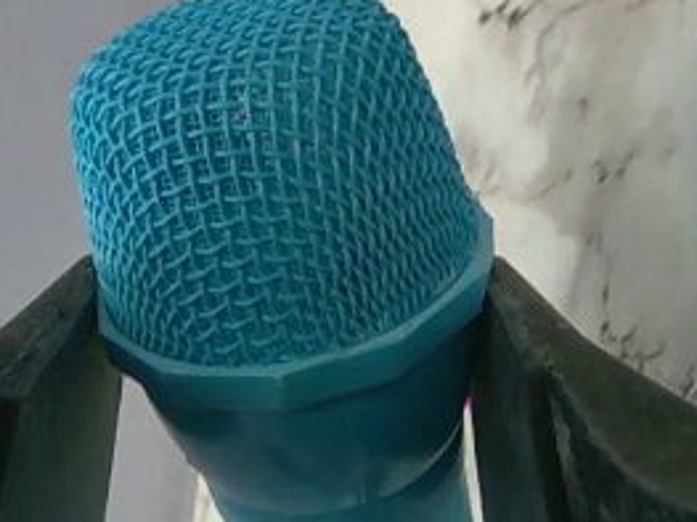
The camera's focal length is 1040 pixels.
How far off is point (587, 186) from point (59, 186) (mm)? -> Roughly 175 mm in a straight line.
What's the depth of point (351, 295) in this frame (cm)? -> About 11.0 cm from the camera.
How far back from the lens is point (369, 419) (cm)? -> Estimated at 11.7 cm.
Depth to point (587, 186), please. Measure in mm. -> 220 mm or so.
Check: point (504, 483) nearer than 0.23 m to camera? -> yes
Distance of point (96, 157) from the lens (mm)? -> Around 113 mm.
